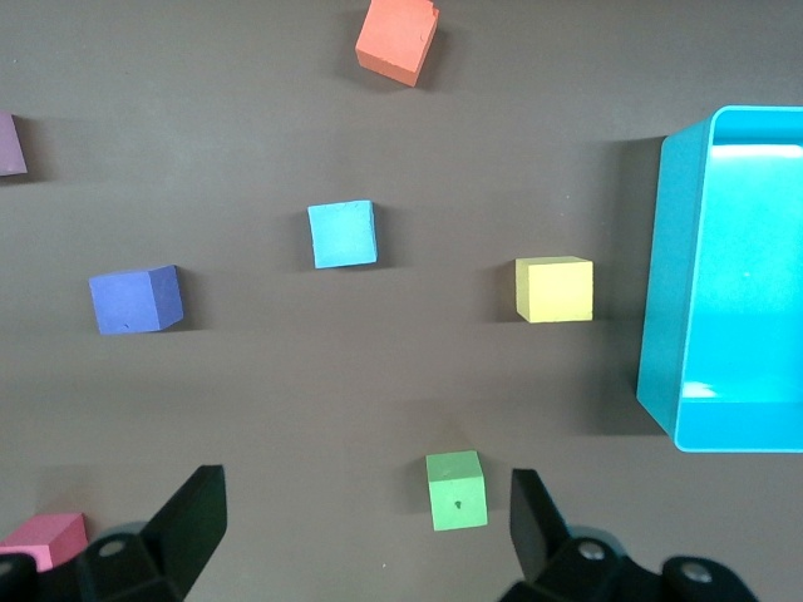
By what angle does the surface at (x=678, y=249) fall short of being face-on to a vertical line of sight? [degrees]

about 84°

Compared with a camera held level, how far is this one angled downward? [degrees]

about 79°

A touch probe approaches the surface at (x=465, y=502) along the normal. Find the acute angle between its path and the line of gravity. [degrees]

about 2°

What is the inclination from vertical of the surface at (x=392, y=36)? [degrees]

about 89°

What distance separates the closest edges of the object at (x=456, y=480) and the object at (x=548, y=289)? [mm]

about 175 millimetres

